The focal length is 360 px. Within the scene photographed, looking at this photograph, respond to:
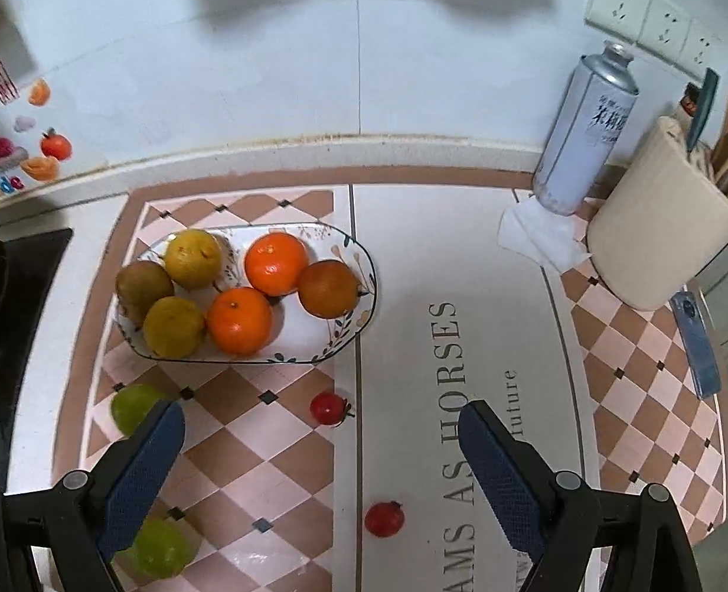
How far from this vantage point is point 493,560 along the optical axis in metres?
0.25

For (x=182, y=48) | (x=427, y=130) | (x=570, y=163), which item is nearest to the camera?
(x=182, y=48)

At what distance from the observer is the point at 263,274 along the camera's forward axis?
335 mm

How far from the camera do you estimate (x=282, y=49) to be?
1.079 ft

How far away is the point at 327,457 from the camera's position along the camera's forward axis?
0.989ft

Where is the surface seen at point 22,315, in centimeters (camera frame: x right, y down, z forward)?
(-47.8, 2.5, 34.5)

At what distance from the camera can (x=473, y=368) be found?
34.7 cm

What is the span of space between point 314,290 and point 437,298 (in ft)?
0.45

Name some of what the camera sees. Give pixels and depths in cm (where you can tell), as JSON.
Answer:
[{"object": "brownish pear", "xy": [144, 284], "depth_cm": 30.7}, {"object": "beige utensil holder", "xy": [659, 238]}, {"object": "oval plate", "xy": [358, 309], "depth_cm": 35.1}, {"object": "spray can", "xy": [586, 129], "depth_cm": 33.9}]

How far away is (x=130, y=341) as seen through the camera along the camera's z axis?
0.32 meters

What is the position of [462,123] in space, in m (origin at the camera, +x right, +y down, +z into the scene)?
(0.136, -0.228, 0.437)

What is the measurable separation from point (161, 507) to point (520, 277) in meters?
0.45

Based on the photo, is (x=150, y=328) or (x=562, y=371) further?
(x=562, y=371)

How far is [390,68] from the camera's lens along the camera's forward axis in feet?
1.19

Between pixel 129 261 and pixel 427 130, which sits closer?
pixel 129 261

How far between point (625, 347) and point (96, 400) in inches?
24.26

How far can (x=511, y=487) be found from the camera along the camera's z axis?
77 millimetres

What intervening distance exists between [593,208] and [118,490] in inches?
23.77
